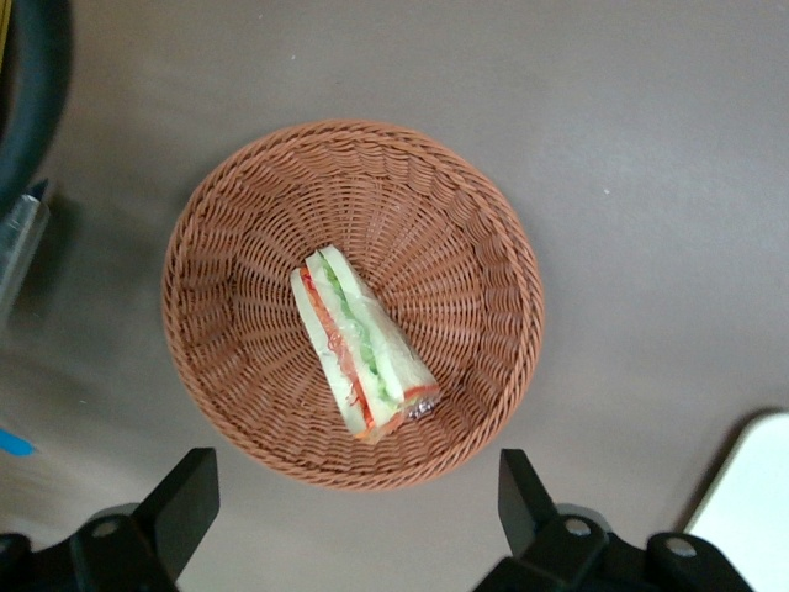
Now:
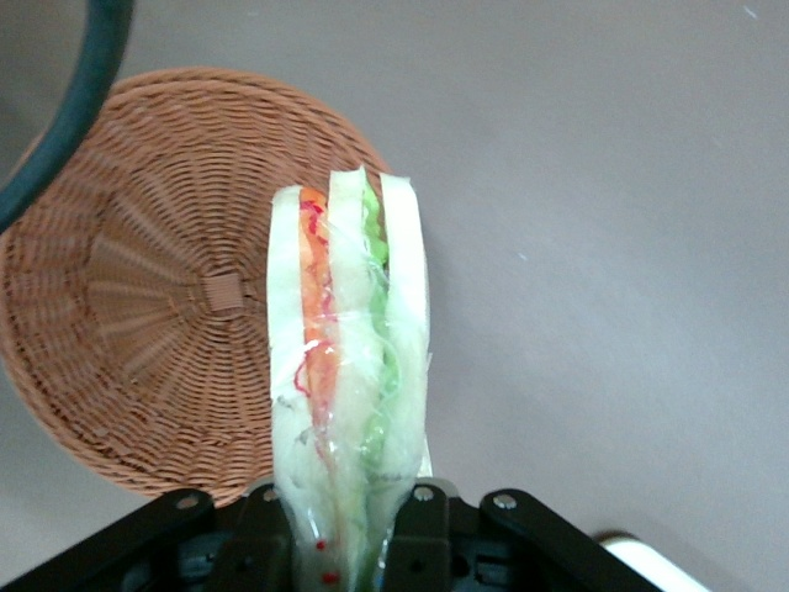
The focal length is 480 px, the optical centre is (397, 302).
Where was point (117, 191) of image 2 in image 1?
[237, 254]
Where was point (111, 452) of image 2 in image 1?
[311, 464]
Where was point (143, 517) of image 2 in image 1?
on the gripper
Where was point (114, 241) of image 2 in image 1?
[248, 296]
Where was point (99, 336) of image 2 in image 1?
[263, 376]
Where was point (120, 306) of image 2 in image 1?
[272, 347]
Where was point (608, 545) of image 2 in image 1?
[758, 424]
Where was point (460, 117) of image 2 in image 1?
[510, 82]
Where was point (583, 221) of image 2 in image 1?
[657, 138]
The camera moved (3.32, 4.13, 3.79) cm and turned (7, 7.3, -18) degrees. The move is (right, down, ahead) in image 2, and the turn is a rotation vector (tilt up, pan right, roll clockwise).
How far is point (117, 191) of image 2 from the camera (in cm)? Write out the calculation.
In image 1: (237, 254)
Lens distortion: small
Without the rotation = (237, 254) rotated by (-7, -7.3, 18) degrees = (184, 252)
Shift in x = 184 - 117 = 67 px
Pixels from centre = 184 - 397 = -213 px
Depth = (focal length * move right - pixels from centre * move ahead) / shift = (480 * 3.32 - (-213) * 3.79) / 67 = (1593.6 - (-807.27)) / 67 = 2400.87 / 67 = 35.8 cm
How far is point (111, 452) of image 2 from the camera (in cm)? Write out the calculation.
In image 1: (311, 464)
Lens distortion: small
Without the rotation = (311, 464) rotated by (-7, -7.3, 18) degrees = (181, 491)
Shift in x = 181 - 111 = 70 px
Pixels from centre = 181 - 397 = -216 px
Depth = (focal length * move right - pixels from centre * move ahead) / shift = (480 * 3.32 - (-216) * 3.79) / 70 = (1593.6 - (-818.64)) / 70 = 2412.24 / 70 = 34.5 cm
